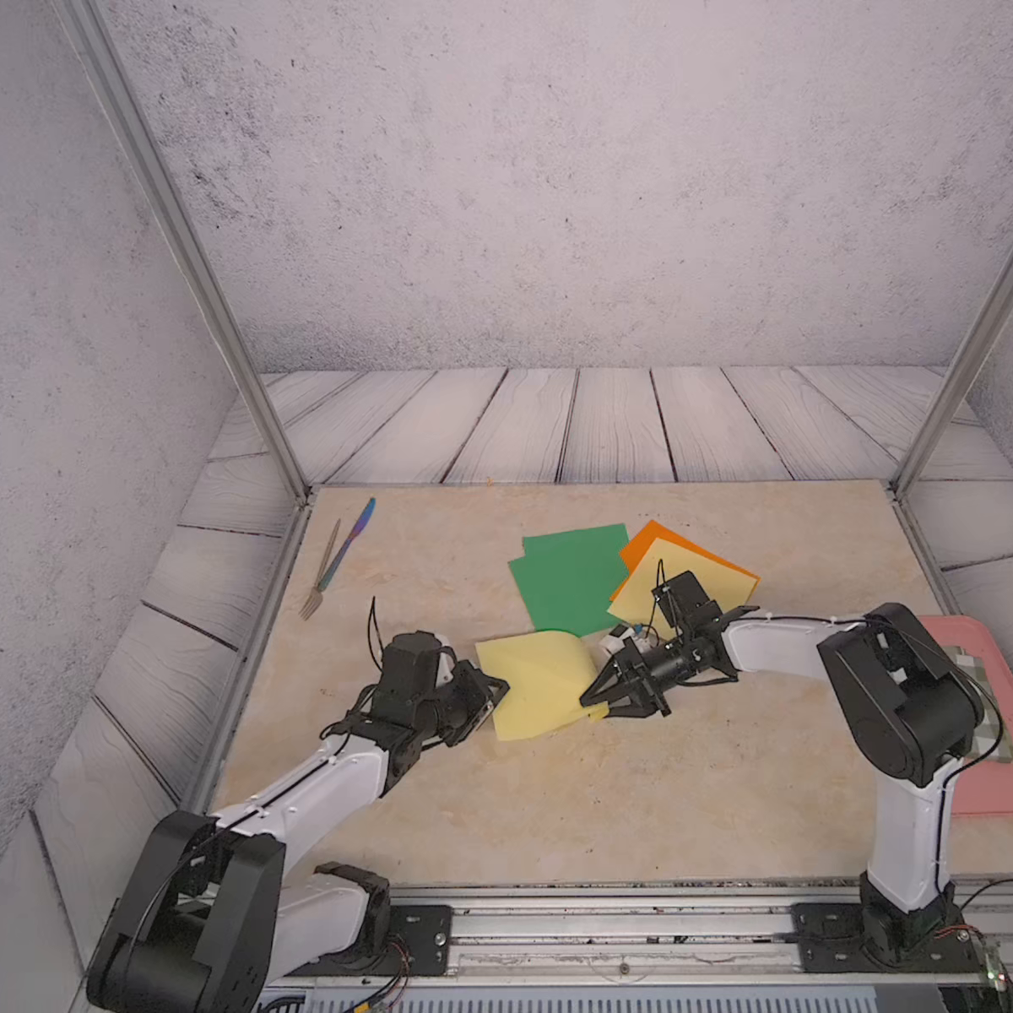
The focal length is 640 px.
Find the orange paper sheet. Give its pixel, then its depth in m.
(632, 554), 1.142 m
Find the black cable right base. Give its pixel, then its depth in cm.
(972, 892), 75.4 cm
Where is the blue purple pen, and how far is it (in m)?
(368, 511), 1.212 m
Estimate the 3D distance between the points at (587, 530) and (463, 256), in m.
0.501
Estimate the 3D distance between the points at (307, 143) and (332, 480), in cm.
61.1
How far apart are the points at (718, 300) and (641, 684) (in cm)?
60.0
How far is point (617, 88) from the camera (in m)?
0.780
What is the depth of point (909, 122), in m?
0.809
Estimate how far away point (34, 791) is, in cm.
65.1
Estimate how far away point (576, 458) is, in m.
1.233
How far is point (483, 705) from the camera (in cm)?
77.9
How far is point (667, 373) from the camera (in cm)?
109.1
